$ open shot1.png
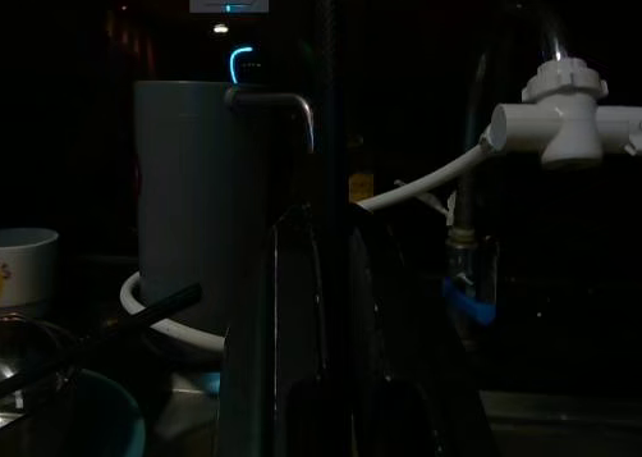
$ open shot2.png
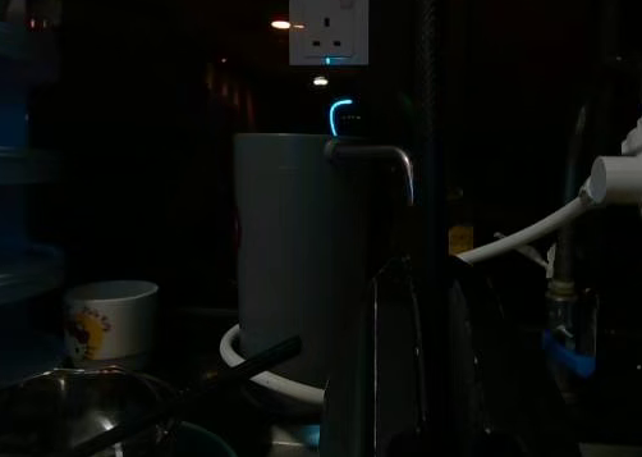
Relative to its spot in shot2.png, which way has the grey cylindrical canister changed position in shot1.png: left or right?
left
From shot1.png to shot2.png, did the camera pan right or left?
left
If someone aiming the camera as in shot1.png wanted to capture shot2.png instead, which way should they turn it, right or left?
left
